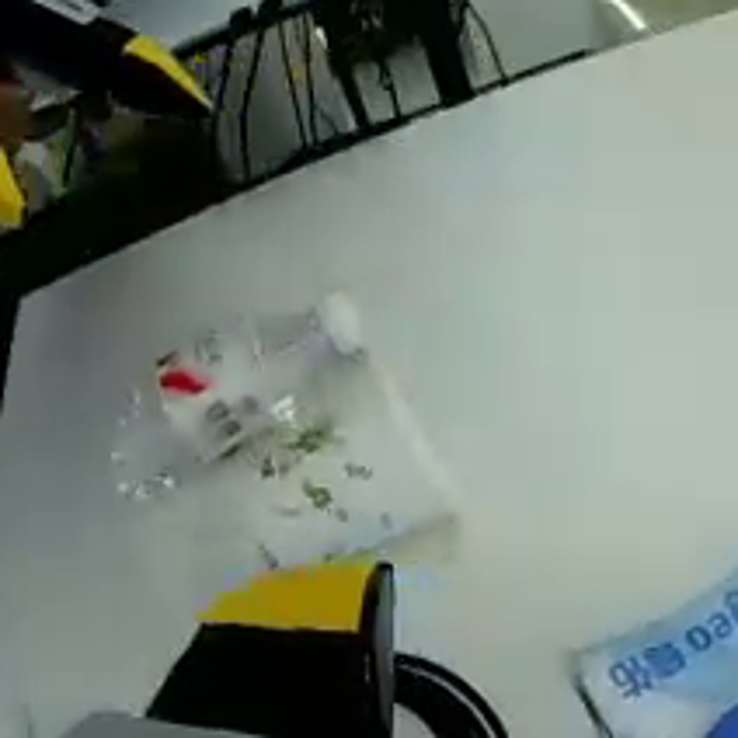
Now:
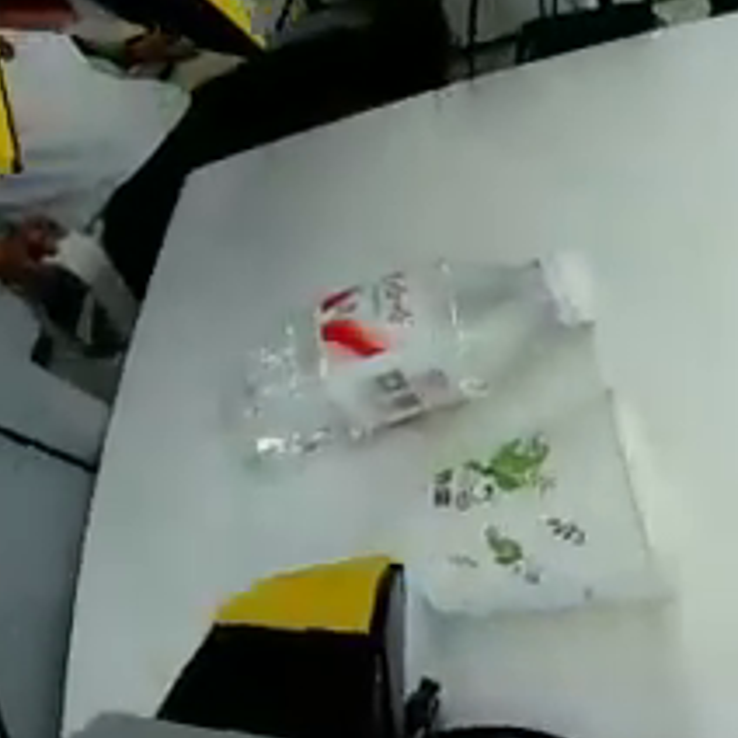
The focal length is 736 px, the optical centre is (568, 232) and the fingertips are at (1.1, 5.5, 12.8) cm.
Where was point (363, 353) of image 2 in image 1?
[193, 391]
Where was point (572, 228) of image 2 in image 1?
[343, 287]
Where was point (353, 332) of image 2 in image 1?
[183, 377]
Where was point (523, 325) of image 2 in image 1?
[311, 357]
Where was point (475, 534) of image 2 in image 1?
[297, 500]
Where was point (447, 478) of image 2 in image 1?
[269, 462]
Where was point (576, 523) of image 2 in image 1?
[372, 484]
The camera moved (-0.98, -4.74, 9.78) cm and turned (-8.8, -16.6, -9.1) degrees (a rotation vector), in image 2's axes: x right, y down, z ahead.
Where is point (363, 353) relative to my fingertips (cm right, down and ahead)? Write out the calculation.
Match in image 1: (193, 391)
Lens distortion: large, but it has little effect on this depth
With the camera's turn undone = (193, 391) rotated by (8.8, 16.6, 9.1) degrees = (427, 227)
Parallax in y = 227 - 353 = -126 px
Pixels from centre = 227 - 232 = -5 px
Depth = (focal length * move down - pixels from centre * move ahead) / parallax = (736 * (-4.74) - (-5) * 9.78) / (-126) = (-3488.64 - (-48.9)) / (-126) = -3439.74 / (-126) = 27.3 cm
Right of the camera ~ -7.9 cm
Down from the camera ~ 4.7 cm
Offset = (right, down, depth) - fingertips = (-7.9, 4.7, 27.3) - (1.1, 5.5, 12.8) = (-9.0, -0.8, 14.5) cm
Between the fingers? no
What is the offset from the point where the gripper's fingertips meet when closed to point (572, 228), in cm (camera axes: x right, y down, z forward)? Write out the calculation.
Match in image 1: (343, 287)
Lens distortion: small
With the camera's turn undone = (343, 287) rotated by (8.8, 16.6, 9.1) degrees = (565, 155)
Parallax in y = 155 - 228 = -73 px
Pixels from centre = 155 - 232 = -77 px
Depth = (focal length * move down - pixels from centre * move ahead) / parallax = (736 * (-4.74) - (-77) * 9.78) / (-73) = (-3488.64 - (-753.06)) / (-73) = -2735.58 / (-73) = 37.5 cm
Right of the camera = (x - centre x) * depth / focal length = (572 - 568) * 37.5 / 736 = 0.2 cm
Down from the camera = (y - centre y) * depth / focal length = (228 - 232) * 37.5 / 736 = -0.2 cm
Offset = (right, down, depth) - fingertips = (0.2, -0.2, 37.5) - (1.1, 5.5, 12.8) = (-0.9, -5.7, 24.7) cm
Between the fingers? no
